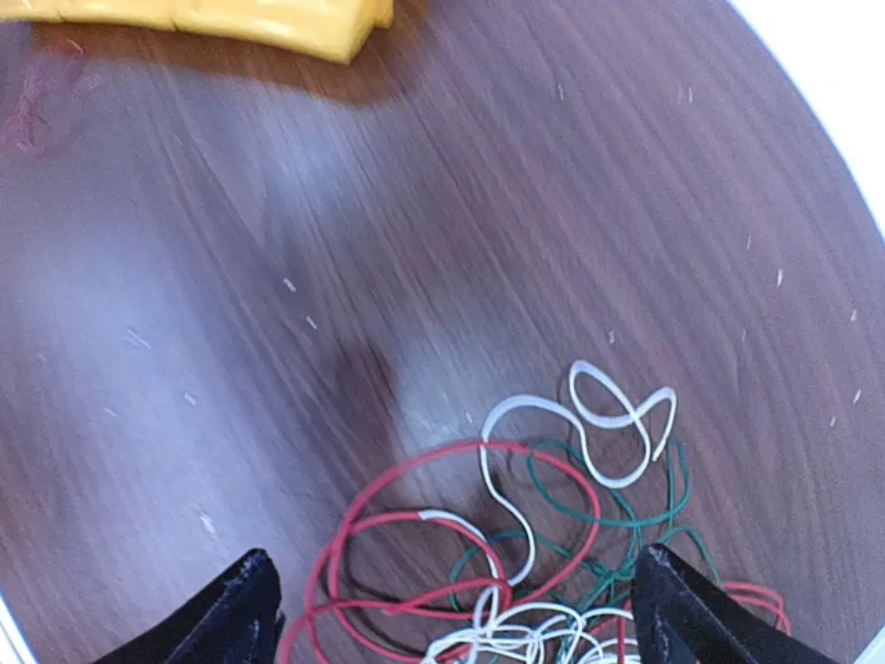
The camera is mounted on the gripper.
what in-plane offset gets the end effector aligned with the yellow bin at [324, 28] in the wrist cam view
(in centimeters)
The in-plane displacement between the gripper axis and the yellow bin amounts to 6.7 cm to the left and 14.8 cm up.
how far ahead along the gripper direction is the yellow bin
(in centimeters)
The forward distance from the fingertips along the gripper's axis to the yellow bin is 18.6 cm.
